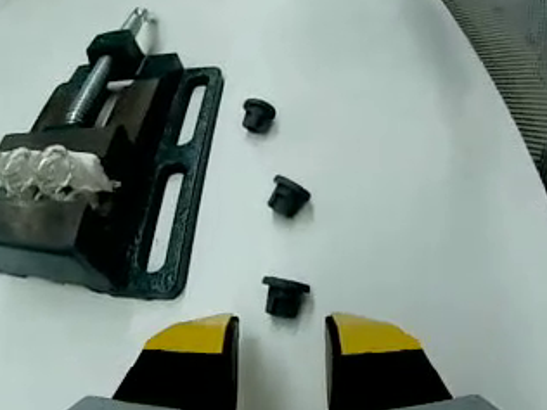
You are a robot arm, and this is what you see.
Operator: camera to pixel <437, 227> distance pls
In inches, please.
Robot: Roughly 6.3 inches from the viewpoint.
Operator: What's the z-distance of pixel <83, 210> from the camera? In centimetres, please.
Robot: Somewhere near 12.9 centimetres.
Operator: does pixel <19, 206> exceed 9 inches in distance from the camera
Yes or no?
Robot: no
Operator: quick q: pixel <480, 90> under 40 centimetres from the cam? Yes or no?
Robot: yes
